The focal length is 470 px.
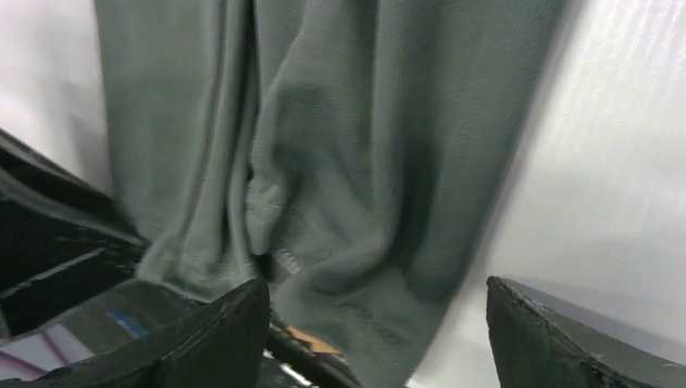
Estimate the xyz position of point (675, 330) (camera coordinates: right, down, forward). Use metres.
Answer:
(0.089, 0.036, 0.116)

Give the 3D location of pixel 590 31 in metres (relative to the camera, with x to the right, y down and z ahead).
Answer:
(0.060, -0.040, 0.110)

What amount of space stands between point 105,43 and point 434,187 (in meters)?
0.19

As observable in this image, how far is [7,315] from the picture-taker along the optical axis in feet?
0.68

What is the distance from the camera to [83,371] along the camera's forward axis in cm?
7.7

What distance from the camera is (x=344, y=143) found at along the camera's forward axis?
0.509 ft

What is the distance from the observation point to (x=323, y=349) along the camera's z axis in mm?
217

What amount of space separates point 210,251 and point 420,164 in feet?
0.36

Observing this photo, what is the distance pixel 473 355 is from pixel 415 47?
0.346 feet

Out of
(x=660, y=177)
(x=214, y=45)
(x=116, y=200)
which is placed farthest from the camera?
(x=116, y=200)

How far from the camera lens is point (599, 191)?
0.391 feet

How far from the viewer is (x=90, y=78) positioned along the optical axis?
0.27 metres

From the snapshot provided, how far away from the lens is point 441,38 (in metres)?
0.13

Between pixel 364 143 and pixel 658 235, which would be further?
pixel 364 143

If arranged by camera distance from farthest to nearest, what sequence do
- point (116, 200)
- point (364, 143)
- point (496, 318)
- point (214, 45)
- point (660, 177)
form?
point (116, 200), point (214, 45), point (364, 143), point (496, 318), point (660, 177)

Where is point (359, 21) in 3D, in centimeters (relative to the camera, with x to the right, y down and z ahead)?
(0.5, -5.0, 13.9)

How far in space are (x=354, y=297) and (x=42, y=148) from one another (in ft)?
0.89

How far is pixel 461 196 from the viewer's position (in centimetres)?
14.0

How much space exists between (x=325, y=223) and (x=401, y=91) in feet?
0.20

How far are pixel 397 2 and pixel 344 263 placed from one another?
86 millimetres

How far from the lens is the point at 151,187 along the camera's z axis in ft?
0.80

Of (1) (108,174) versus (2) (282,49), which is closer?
(2) (282,49)

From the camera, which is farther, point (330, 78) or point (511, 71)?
point (330, 78)
